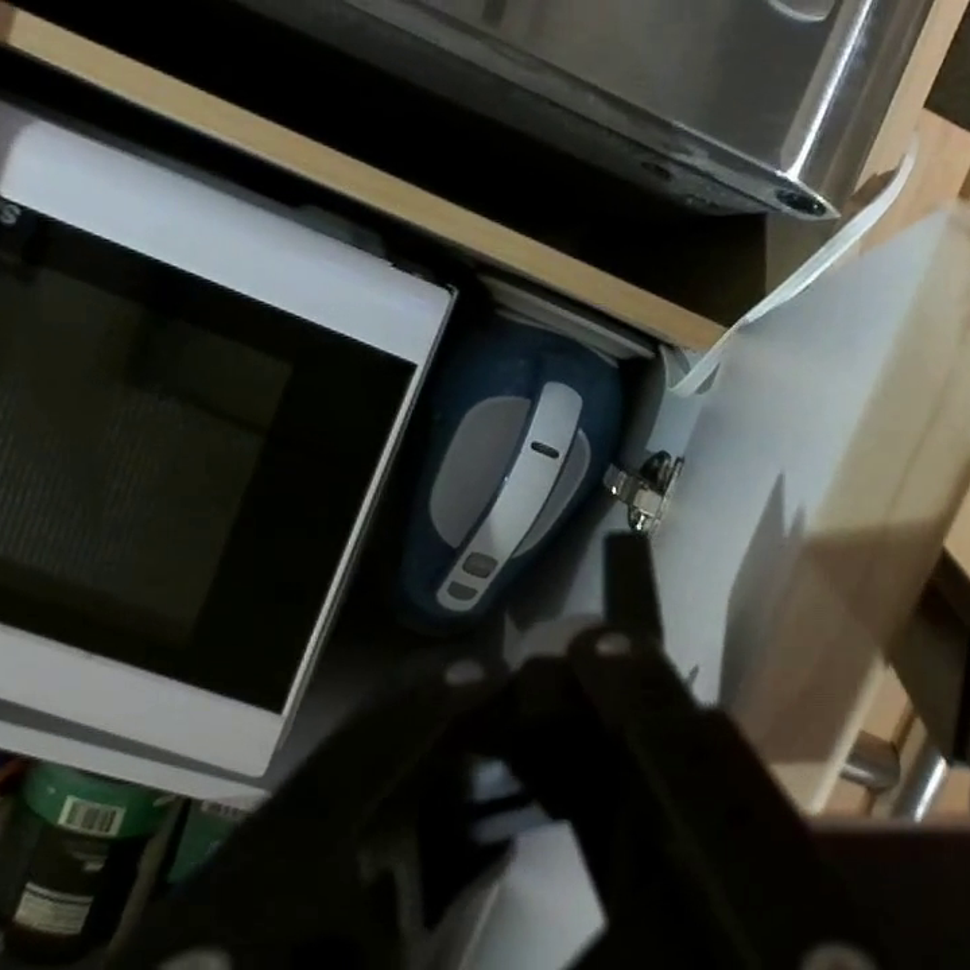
> Can you see whether the white microwave or the blue appliance is farther from the camera?
The blue appliance.
> Judging by the image, how wide do you think the blue appliance is? Report lengths in centimetres.
About 9.7 centimeters.
> Need to know how long the blue appliance is before moving on. Report lengths in centimetres.
About 20.9 centimeters.
> Estimate the true distance between the blue appliance at [516, 487] and the white microwave at [120, 406]. Report lengths in centimetres.
About 22.8 centimeters.
